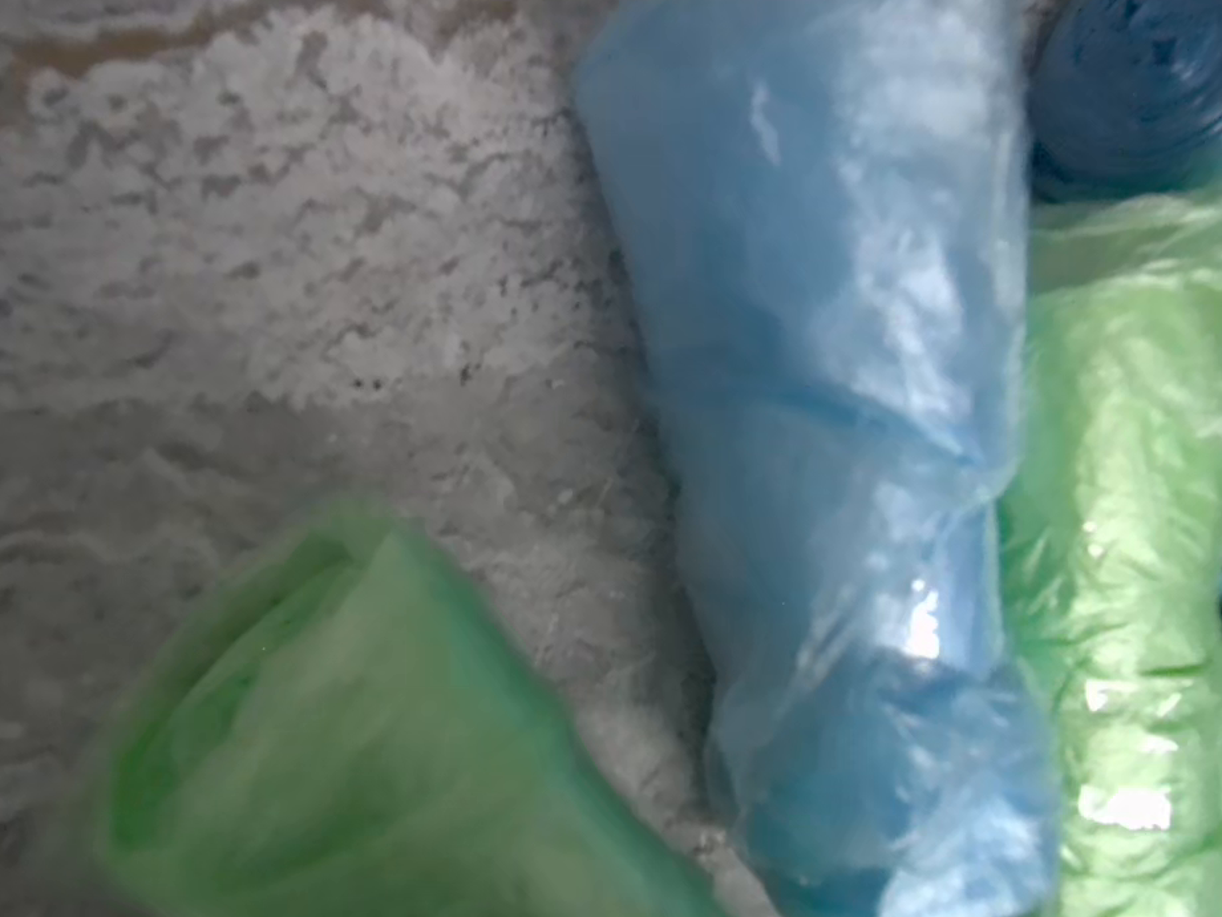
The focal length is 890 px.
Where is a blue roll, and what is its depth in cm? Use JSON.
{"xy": [802, 68], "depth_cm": 7.7}
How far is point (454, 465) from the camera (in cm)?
9.9
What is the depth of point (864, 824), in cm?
9.2
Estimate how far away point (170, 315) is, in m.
0.085
